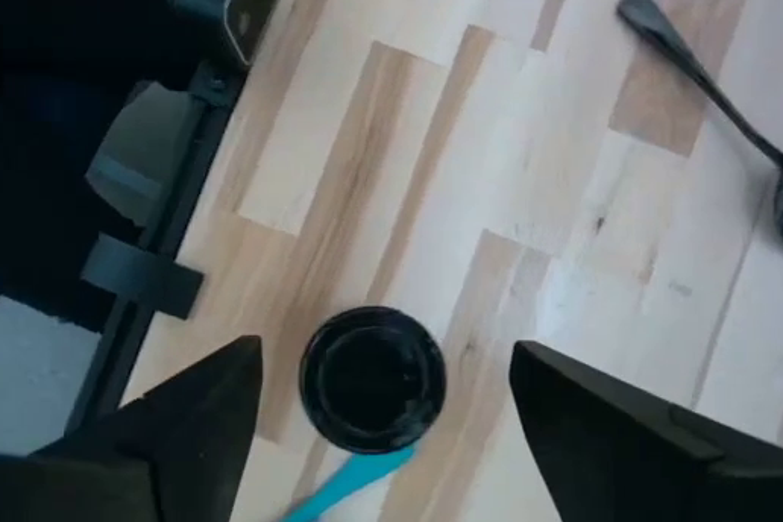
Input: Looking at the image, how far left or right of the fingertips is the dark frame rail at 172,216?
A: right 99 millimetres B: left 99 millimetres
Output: B: left 99 millimetres
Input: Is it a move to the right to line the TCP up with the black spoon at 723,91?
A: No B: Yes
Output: B: Yes
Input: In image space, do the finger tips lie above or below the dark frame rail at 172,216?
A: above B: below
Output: B: below
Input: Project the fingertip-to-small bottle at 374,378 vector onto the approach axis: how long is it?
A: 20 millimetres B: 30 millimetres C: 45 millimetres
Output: B: 30 millimetres
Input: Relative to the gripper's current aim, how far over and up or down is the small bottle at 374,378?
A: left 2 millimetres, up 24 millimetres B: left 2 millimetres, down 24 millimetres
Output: B: left 2 millimetres, down 24 millimetres
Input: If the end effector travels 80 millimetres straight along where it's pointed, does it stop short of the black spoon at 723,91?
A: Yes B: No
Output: A: Yes
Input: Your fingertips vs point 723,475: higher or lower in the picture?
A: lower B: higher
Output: B: higher
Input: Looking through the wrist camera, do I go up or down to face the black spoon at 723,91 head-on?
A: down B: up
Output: B: up
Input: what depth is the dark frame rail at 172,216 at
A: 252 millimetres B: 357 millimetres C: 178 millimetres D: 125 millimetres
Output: A: 252 millimetres
